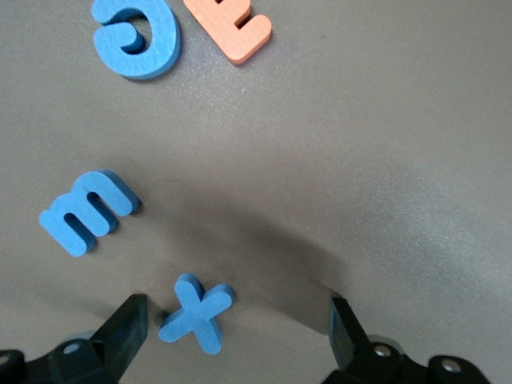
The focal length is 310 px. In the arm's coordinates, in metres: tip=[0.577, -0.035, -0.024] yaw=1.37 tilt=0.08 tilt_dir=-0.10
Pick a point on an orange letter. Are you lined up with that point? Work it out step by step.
Orange letter: at (221, 18)
Spot straight below the gripper: (239, 312)
Gap right in the picture ≈ -0.001 m
Gap up in the picture ≈ 0.135 m
Picture right, in the arm's axes = (cos(yaw), sin(yaw)) = (cos(1.37), sin(1.37)) = (0.199, 0.980)
Picture up, in the arm's axes = (-sin(yaw), cos(yaw)) = (-0.980, 0.199)
Move = gap right × picture right + gap up × picture up = -0.001 × (0.199, 0.980) + 0.135 × (-0.980, 0.199) = (-0.132, 0.026) m
Target = tip + move = (0.577, -0.035) + (-0.132, 0.026) = (0.445, -0.009) m
Length of the move = √((-0.132)² + 0.026²) = 0.135 m
Lined up (within 0.02 m)? 0.135 ≥ 0.02, so no
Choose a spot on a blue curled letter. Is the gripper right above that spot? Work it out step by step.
Blue curled letter: at (118, 40)
Spot straight below the gripper: (239, 312)
Gap right in the picture ≈ -0.040 m
Gap up in the picture ≈ 0.128 m
Picture right, in the arm's axes = (cos(yaw), sin(yaw)) = (cos(1.37), sin(1.37)) = (0.199, 0.980)
Picture up, in the arm's axes = (-sin(yaw), cos(yaw)) = (-0.980, 0.199)
Move = gap right × picture right + gap up × picture up = -0.040 × (0.199, 0.980) + 0.128 × (-0.980, 0.199) = (-0.133, -0.014) m
Target = tip + move = (0.577, -0.035) + (-0.133, -0.014) = (0.444, -0.049) m
Length of the move = √((-0.133)² + (-0.014)²) = 0.134 m
Lined up (within 0.02 m)? 0.134 ≥ 0.02, so no
